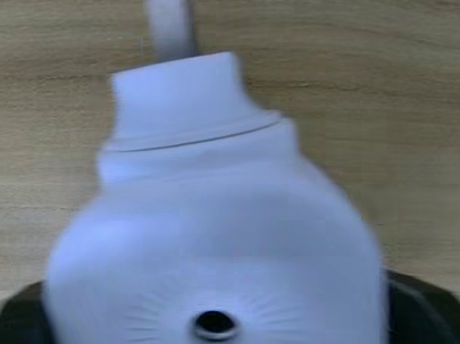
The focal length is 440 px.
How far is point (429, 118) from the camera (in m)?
0.096
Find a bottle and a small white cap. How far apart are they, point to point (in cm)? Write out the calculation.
Bottle: at (216, 292), depth ≈ 7.4 cm
Small white cap: at (187, 101), depth ≈ 7.6 cm
Offset in the image plane ≈ 3.3 cm
Depth offset = 7.6 - 7.4 = 0.2 cm
Distance = √(offset in the image plane² + depth offset²) = √(3.3² + 0.2²) = 3.3 cm
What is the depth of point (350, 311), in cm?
7.4
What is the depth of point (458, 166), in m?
0.099
